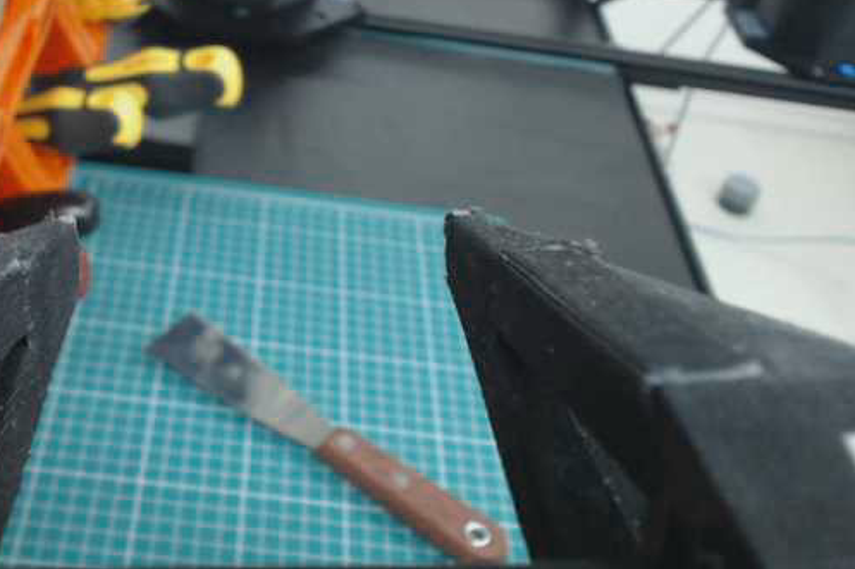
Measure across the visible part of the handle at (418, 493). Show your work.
Actual size ≈ 2.3 cm
Endpoints: (401, 520), (428, 479)
Size in the image = √((428 - 401)² + (520 - 479)²) = 49 px
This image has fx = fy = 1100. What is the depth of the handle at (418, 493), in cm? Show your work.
Distance = focal length × actual size / size in the image = 1100 × 2.3 / 49 = 51.6 cm
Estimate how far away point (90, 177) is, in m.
0.694
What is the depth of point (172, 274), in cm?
63.3
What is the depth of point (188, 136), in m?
0.733
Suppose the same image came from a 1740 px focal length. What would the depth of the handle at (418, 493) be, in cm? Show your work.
Distance = focal length × actual size / size in the image = 1740 × 2.3 / 49 = 81.7 cm
